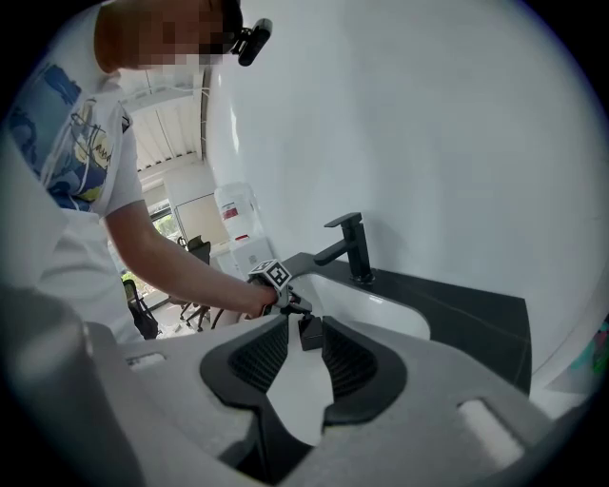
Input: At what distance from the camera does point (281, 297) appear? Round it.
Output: about 0.33 metres
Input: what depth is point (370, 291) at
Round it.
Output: about 0.33 metres
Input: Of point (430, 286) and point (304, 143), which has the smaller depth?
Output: point (430, 286)
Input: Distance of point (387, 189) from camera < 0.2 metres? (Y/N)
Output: N
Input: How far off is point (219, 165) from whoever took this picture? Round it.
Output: about 1.58 metres
